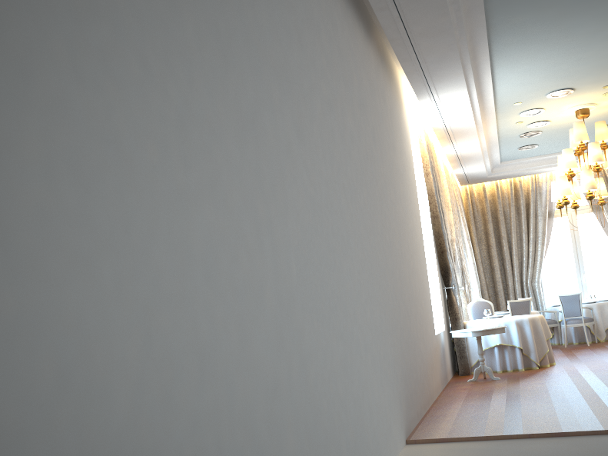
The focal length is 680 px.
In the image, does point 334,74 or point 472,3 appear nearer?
point 334,74

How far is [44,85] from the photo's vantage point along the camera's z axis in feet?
6.06

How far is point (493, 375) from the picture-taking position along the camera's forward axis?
1005 centimetres

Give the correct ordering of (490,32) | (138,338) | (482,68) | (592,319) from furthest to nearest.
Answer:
1. (592,319)
2. (482,68)
3. (490,32)
4. (138,338)

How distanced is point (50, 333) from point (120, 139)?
0.72 m

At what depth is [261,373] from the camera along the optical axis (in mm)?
3064

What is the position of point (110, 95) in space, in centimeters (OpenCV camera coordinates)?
(-61, -42, 217)

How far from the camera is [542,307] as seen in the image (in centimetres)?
1635

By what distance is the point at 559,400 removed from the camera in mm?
7570

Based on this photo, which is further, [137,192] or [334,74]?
[334,74]

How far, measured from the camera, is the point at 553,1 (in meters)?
7.50

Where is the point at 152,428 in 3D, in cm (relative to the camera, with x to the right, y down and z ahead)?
(-47, 63, 212)

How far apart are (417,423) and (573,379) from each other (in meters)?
3.23

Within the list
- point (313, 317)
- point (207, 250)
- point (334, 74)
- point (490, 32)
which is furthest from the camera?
point (490, 32)

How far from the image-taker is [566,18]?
8006 mm

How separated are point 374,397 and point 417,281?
351cm

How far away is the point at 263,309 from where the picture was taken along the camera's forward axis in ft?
10.5

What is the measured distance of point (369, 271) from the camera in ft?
18.8

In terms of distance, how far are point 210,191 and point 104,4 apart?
2.84ft

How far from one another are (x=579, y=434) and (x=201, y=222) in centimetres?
456

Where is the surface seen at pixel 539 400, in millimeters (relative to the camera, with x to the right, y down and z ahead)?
(2673, 1957, 7726)

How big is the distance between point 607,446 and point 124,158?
4749 millimetres

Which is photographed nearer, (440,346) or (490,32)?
(490,32)
